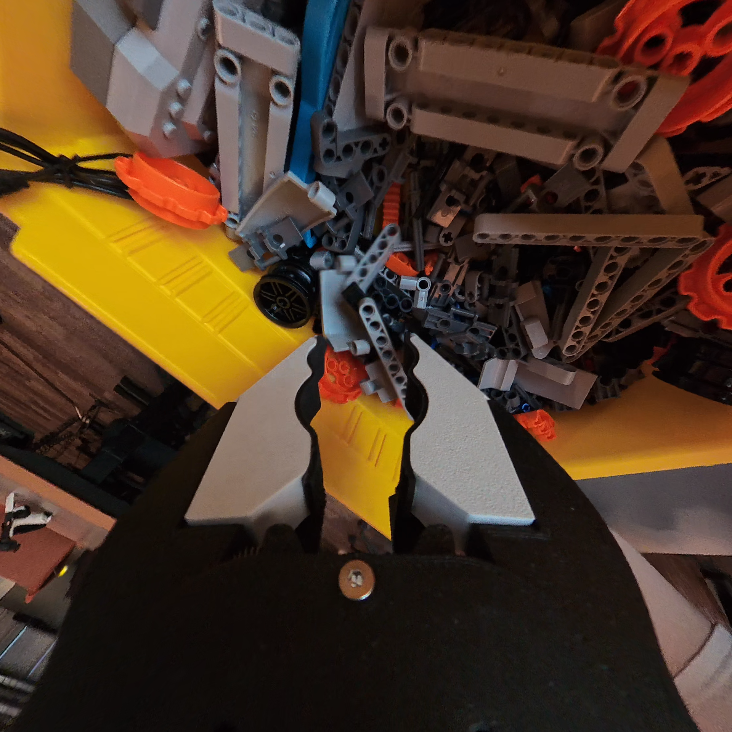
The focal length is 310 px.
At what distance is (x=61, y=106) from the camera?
4.44 inches

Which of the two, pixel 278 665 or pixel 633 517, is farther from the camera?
pixel 633 517

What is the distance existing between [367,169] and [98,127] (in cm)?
11.5

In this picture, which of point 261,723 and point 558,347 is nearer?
point 261,723

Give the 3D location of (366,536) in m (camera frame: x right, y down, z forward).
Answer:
(0.005, 1.414, 2.540)

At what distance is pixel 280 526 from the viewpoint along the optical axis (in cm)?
6.1

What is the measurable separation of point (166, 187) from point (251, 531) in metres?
0.12

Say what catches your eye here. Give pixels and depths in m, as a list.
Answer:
- grey holed beam (382, 352): 0.155 m
- small orange gear (341, 376): 0.175 m
- yellow bin (158, 277): 0.135 m

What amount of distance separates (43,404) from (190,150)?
3.73m

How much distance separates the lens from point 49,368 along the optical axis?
221.1 centimetres

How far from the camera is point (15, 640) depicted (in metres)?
3.60

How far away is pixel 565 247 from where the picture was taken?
12.9 cm

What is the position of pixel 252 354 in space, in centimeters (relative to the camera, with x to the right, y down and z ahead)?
(-5.7, -0.6, 15.4)

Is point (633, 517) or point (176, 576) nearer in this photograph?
point (176, 576)

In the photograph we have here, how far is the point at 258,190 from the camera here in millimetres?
140

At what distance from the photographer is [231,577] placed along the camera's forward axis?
5.1 cm

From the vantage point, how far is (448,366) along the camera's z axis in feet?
0.36

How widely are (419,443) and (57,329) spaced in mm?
2554
